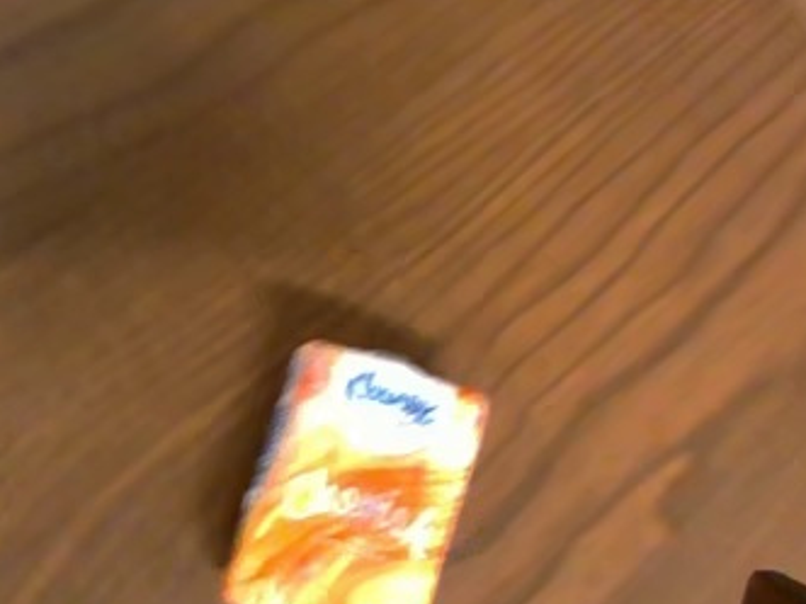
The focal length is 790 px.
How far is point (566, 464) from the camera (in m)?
0.25
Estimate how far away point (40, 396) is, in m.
0.23
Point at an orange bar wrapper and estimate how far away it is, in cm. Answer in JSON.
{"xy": [353, 500], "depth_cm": 20.9}
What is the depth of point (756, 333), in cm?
27.1
